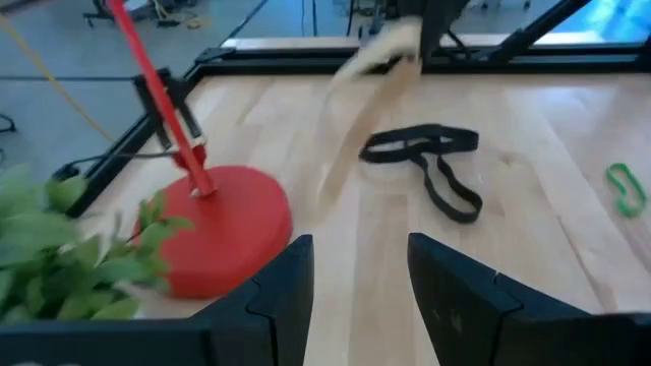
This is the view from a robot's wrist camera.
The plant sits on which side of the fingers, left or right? Left.
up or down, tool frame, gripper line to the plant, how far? 4 centimetres down.
